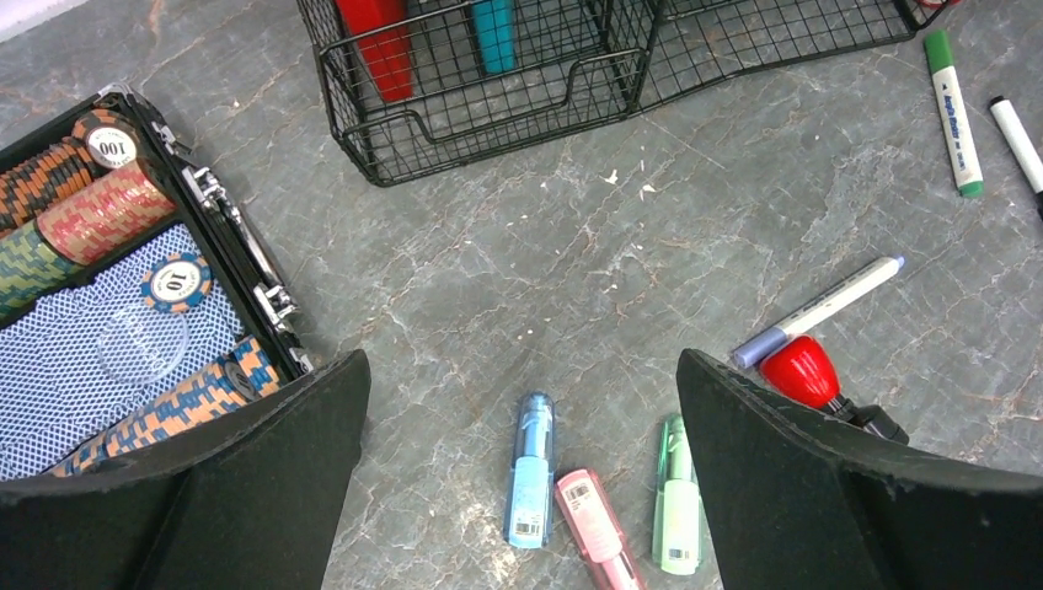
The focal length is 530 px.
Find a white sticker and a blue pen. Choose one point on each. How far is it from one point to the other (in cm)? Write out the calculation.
White sticker: at (110, 141), depth ~ 34.7 cm
Blue pen: at (527, 519), depth ~ 29.5 cm
Offset in the image plane ~ 35.6 cm
Depth offset = 34.7 - 29.5 = 5.2 cm
Distance = sqrt(offset in the image plane**2 + depth offset**2) = sqrt(35.6**2 + 5.2**2) = 36.0 cm
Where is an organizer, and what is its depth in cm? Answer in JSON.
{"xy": [458, 82], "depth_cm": 38.0}
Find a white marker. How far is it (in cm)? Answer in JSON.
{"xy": [936, 42], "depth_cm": 36.8}
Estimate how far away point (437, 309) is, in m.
0.34
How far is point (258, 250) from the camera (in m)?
0.34
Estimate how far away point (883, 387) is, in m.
0.32
